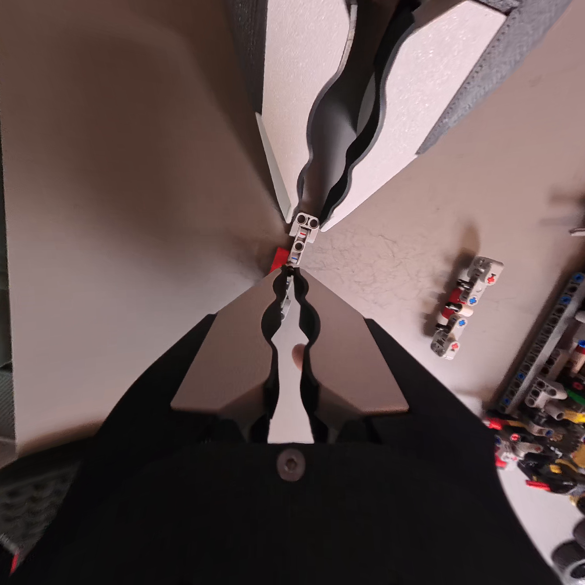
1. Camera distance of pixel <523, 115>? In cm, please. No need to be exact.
14
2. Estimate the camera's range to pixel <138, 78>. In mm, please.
130
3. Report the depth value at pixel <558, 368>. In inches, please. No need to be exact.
7
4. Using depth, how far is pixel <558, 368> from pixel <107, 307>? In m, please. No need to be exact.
0.33
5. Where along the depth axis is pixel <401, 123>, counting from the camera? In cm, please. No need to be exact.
9
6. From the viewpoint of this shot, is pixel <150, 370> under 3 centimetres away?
No.
